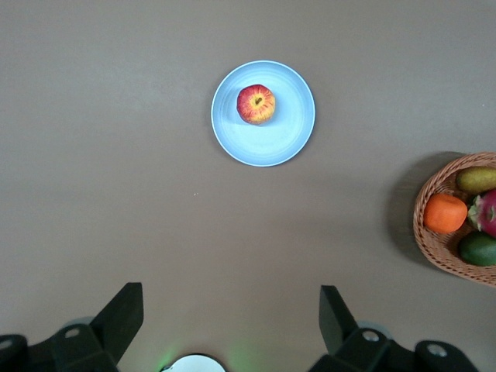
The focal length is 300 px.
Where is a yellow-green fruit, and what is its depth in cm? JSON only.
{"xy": [474, 180], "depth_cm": 55.6}
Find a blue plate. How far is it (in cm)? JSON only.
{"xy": [269, 143], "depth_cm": 60.1}
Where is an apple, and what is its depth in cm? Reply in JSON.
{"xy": [256, 106], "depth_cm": 53.0}
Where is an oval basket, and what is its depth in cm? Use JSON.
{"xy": [438, 247], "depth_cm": 61.5}
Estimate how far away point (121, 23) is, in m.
0.57
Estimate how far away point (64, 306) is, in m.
0.69
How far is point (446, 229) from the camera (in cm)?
55.6
